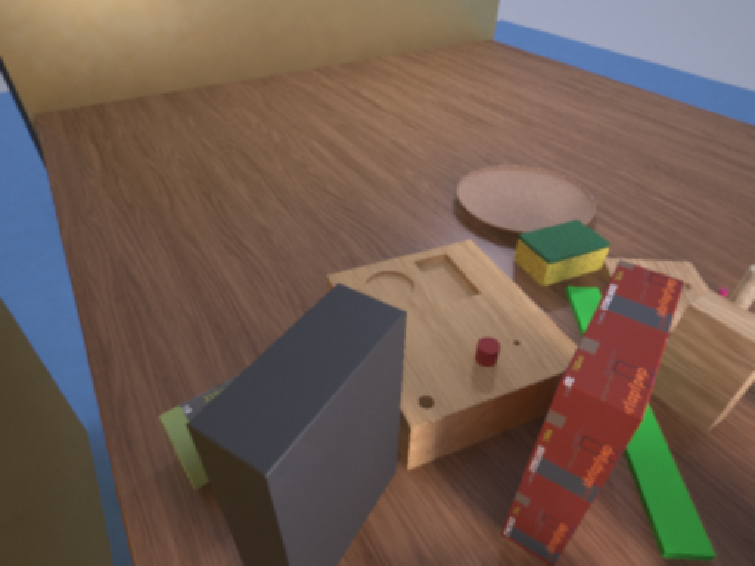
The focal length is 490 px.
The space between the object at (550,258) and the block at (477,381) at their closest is 7.4 centimeters.
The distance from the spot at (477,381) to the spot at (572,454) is 12.7 centimeters.
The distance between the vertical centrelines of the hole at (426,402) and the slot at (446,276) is 15.4 centimeters.
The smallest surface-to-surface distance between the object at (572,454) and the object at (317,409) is 8.7 centimeters.
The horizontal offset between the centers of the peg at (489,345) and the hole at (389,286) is 12.0 centimeters.
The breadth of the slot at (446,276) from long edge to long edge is 3.8 centimeters.
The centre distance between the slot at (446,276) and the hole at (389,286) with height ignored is 5.9 centimeters.
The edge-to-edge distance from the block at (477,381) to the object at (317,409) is 0.9 centimeters.
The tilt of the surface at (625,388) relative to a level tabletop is 0°.
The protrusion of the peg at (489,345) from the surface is 1.6 centimeters.
